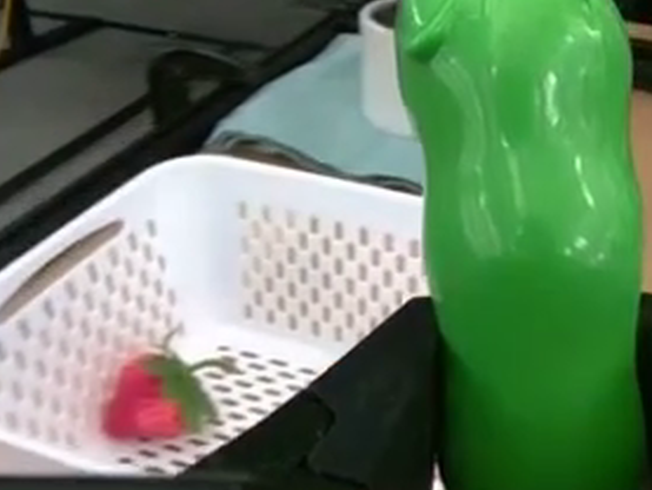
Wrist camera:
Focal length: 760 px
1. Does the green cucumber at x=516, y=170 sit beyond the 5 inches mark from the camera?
No.
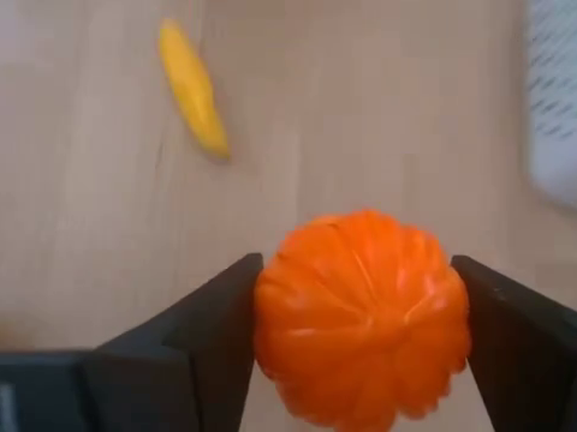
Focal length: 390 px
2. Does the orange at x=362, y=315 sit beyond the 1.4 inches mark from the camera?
Yes.
